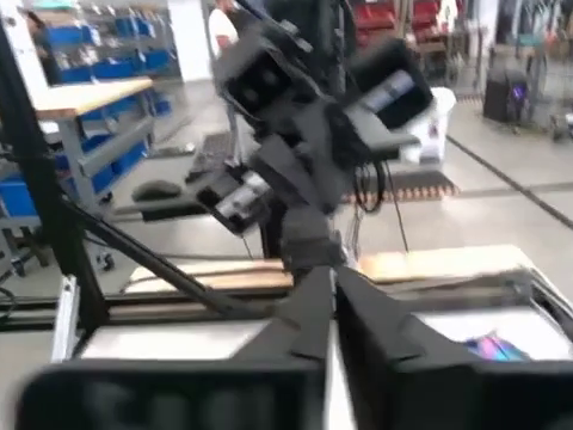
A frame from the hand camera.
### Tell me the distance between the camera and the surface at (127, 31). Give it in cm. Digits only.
480

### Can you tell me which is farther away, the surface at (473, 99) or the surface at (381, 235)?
surface at (473, 99)

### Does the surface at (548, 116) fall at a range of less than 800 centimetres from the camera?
Yes

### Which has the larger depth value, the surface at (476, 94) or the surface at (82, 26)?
surface at (476, 94)

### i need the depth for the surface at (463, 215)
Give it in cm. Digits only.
292

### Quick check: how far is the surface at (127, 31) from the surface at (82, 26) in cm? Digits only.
50

